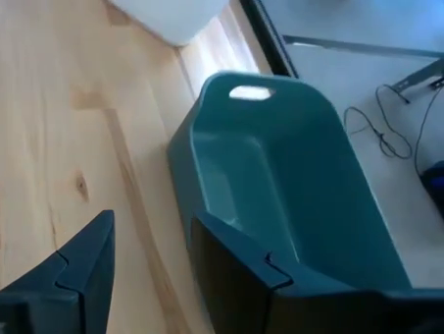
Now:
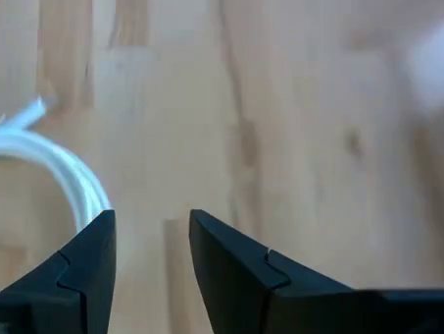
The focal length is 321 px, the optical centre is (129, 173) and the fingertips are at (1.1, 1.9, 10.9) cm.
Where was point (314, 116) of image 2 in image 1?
[47, 163]
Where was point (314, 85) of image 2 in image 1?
[47, 136]
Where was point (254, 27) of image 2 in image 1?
out of view
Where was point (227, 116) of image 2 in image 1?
out of view
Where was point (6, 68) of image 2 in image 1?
out of view
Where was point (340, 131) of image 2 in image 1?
[69, 175]
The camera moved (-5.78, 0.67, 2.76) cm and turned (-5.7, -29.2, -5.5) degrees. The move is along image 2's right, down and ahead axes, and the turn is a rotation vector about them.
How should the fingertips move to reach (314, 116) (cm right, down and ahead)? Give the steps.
In image 1: (47, 163)
Lens distortion: small
Without the rotation = (47, 163) rotated by (5.7, 29.2, 5.5) degrees = (217, 130)
Parallax in x = 217 − 314 = -97 px
Pixels from centre = 217 − 129 = 88 px
Depth = (focal length × move right − pixels from centre × move ahead) / parallax = (321 × (-5.78) − 88 × 2.76) / (-97) = (-1855.38 − 242.88) / (-97) = -2098.26 / (-97) = 21.6 cm
Right of the camera ≈ 12.6 cm
Down from the camera ≈ -3.9 cm
Offset = (right, down, depth) − fingertips = (12.6, -3.9, 21.6) − (1.1, 1.9, 10.9) = (11.5, -5.8, 10.7) cm
If I closed now, would that point be between the fingertips? no
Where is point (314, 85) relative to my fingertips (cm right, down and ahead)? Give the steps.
In image 1: (47, 136)
Lens distortion: small
Without the rotation = (47, 136) rotated by (5.7, 29.2, 5.5) degrees = (220, 102)
Parallax in x = 220 − 314 = -94 px
Pixels from centre = 220 − 129 = 91 px
Depth = (focal length × move right − pixels from centre × move ahead) / parallax = (321 × (-5.78) − 91 × 2.76) / (-94) = (-1855.38 − 251.16) / (-94) = -2106.54 / (-94) = 22.4 cm
Right of the camera = (x − centre x) × depth / focal length = (314 − 129) × 22.4 / 321 = 12.9 cm
Down from the camera = (y − centre y) × depth / focal length = (85 − 173) × 22.4 / 321 = -6.1 cm
Offset = (right, down, depth) − fingertips = (12.9, -6.1, 22.4) − (1.1, 1.9, 10.9) = (11.8, -8.0, 11.5) cm
If I closed now, would that point be between the fingertips? no
